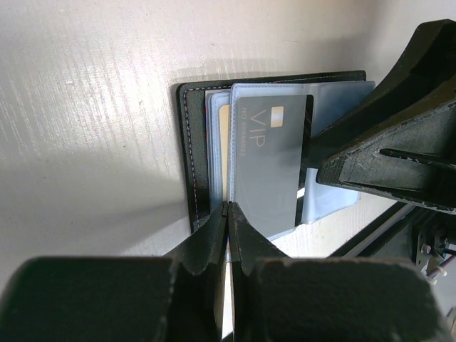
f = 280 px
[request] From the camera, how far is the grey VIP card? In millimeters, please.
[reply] 149 millimetres
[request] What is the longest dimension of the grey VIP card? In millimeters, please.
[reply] 83 millimetres
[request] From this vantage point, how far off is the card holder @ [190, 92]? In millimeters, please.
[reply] 127 millimetres
